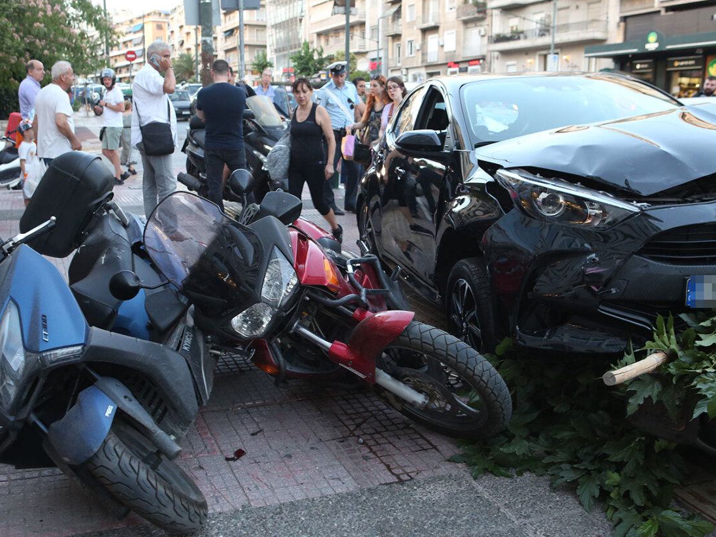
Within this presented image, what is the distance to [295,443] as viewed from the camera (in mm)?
3685

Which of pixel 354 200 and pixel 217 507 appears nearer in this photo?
pixel 217 507

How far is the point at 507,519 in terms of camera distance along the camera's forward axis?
303 cm

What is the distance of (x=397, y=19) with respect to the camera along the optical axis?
251 ft

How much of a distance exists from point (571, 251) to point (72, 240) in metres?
2.21

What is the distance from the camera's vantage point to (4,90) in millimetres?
26018

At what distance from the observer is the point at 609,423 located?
3.42 metres

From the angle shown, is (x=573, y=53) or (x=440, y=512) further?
(x=573, y=53)

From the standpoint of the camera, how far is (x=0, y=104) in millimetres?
25783

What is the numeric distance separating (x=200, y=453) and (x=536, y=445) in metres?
1.54

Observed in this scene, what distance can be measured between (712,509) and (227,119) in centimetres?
609

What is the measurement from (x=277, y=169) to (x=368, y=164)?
85.3 inches

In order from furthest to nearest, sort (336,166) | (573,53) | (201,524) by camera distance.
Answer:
(573,53), (336,166), (201,524)

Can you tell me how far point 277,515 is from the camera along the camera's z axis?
3044 mm

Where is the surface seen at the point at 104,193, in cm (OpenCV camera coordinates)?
(-116, -34, 351)

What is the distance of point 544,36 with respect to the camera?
187ft

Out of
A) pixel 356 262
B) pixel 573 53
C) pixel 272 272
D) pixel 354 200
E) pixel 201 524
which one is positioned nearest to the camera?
pixel 201 524

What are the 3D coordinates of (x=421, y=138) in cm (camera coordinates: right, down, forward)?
(38, -77, 455)

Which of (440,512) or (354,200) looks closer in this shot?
(440,512)

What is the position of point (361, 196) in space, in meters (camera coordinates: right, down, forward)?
(0.03, -0.62, 6.65)

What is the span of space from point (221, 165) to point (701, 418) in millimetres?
6015

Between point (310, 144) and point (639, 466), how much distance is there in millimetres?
5678

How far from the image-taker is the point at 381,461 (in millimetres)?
3509
